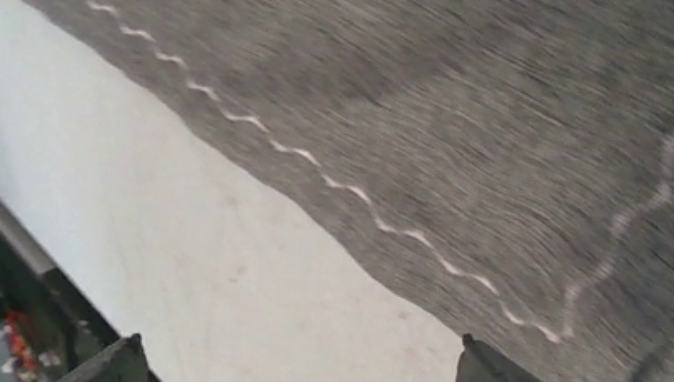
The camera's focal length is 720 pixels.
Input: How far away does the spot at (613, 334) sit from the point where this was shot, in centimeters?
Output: 16.7 cm.
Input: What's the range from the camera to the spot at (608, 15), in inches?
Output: 5.8 in.
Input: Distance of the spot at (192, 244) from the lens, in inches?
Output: 11.8 in.
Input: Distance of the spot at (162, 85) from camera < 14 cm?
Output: No.
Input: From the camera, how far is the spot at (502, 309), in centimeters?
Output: 18.8 cm.
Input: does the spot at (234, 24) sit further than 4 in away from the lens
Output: Yes.
